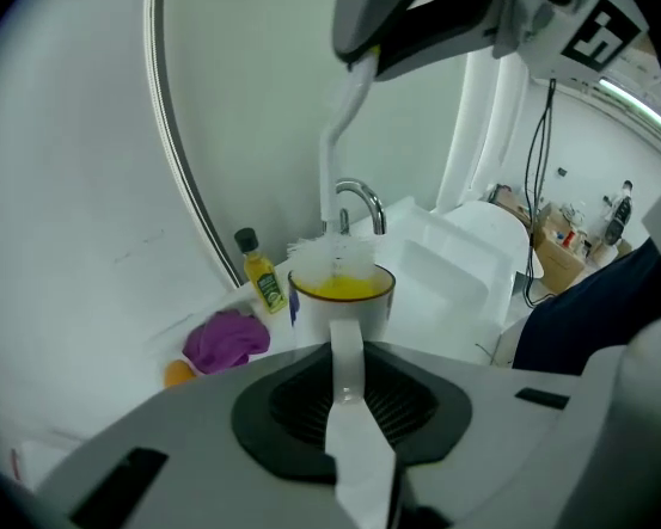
Q1. Give me the direct distance from the surface at column 288, row 98 to the cup at column 342, row 293.
a. 0.523 m
b. 0.809 m
A1. a.

Q2. Give me the direct distance from the surface at column 265, row 131 to the surface at column 359, row 118.
a. 0.157 m
b. 0.338 m
A2. b.

Q3. Give me the direct distance from the surface at column 188, row 354 to the surface at column 440, row 164.
a. 1.657 m
b. 0.977 m
A3. a.

Q4. Give me the direct distance from the surface at column 381, row 131 to the surface at column 362, row 373.
a. 4.790 m
b. 2.646 m
c. 0.807 m
d. 1.462 m
A4. c.

